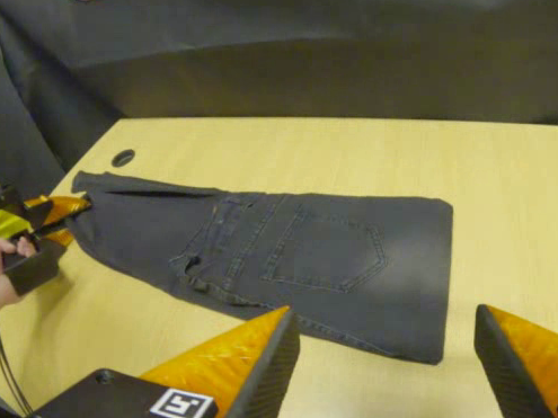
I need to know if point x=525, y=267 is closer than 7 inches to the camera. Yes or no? no
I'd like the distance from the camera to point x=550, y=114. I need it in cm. 44.0
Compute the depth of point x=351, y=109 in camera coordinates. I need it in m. 0.562
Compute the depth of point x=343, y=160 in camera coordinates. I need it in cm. 52.6
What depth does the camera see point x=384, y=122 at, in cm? 56.7
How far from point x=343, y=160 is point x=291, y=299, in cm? 26.4
